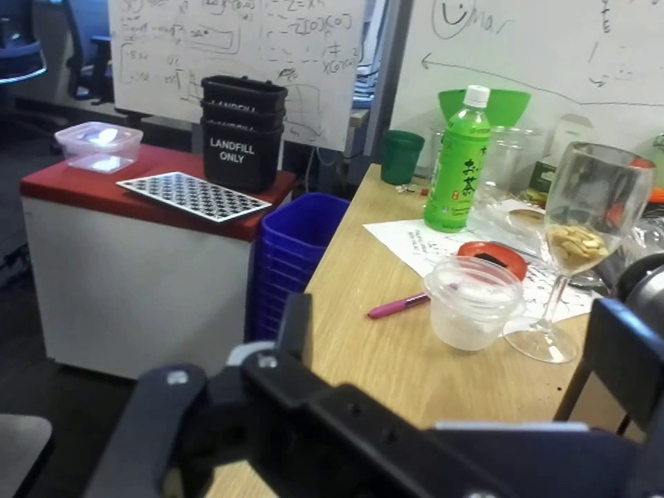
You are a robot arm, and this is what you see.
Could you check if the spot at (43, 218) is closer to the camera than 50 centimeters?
no
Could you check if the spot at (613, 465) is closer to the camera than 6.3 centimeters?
no
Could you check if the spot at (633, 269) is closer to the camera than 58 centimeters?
yes
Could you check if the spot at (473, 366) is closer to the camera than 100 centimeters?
yes
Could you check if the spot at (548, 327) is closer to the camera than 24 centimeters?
no
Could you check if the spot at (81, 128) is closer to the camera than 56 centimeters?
no
